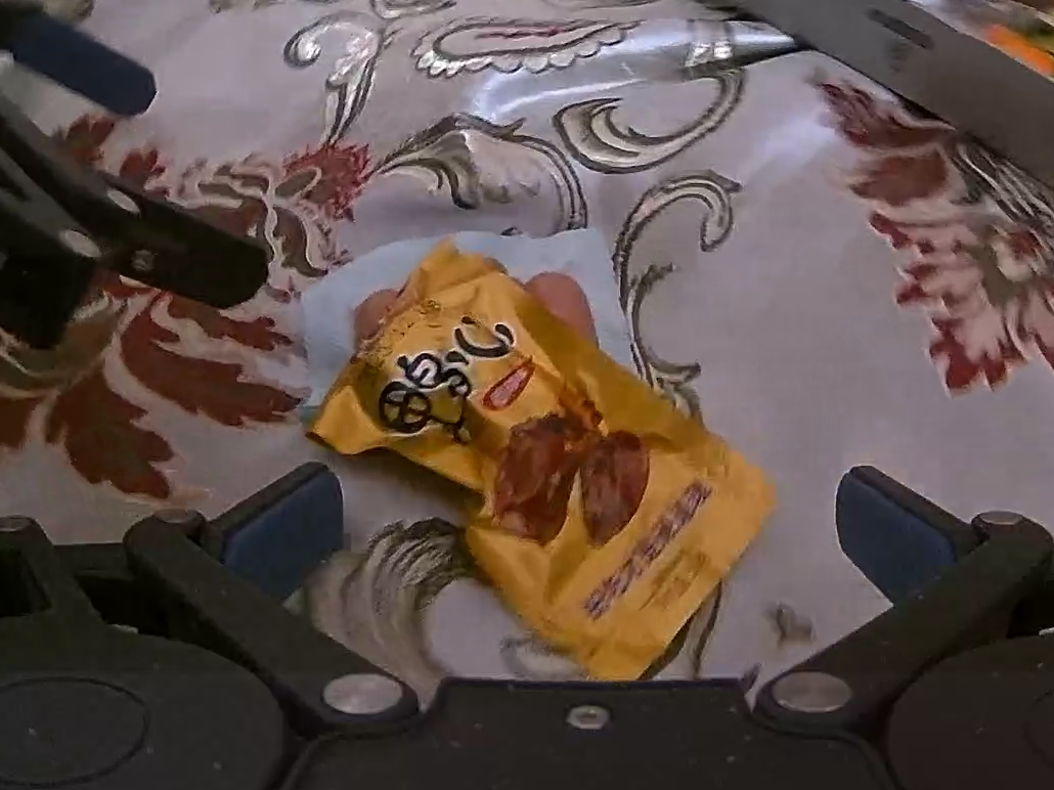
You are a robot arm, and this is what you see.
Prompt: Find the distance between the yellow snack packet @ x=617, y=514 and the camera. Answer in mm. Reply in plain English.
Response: Along the camera's viewing axis, the yellow snack packet @ x=617, y=514 is 162 millimeters out.

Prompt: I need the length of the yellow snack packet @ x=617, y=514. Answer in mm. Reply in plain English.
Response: Based on the photo, the length of the yellow snack packet @ x=617, y=514 is estimated at 95 millimeters.

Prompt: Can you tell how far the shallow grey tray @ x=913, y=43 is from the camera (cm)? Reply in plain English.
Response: The z-distance from the camera to the shallow grey tray @ x=913, y=43 is 22.8 centimeters.

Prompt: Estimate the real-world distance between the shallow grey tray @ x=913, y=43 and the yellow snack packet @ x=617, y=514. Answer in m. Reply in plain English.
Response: Straight-line distance, the shallow grey tray @ x=913, y=43 to the yellow snack packet @ x=617, y=514: 0.177 meters.

